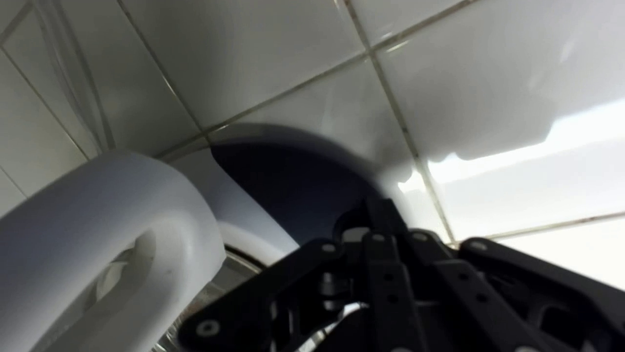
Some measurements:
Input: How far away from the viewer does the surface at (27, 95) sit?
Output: It's about 25 cm away.
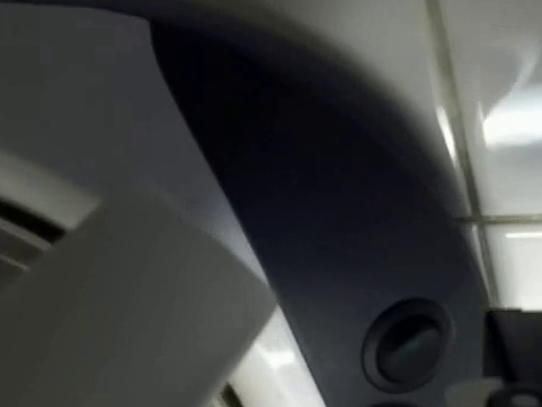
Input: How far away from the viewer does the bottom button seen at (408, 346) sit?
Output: It's about 19 cm away.
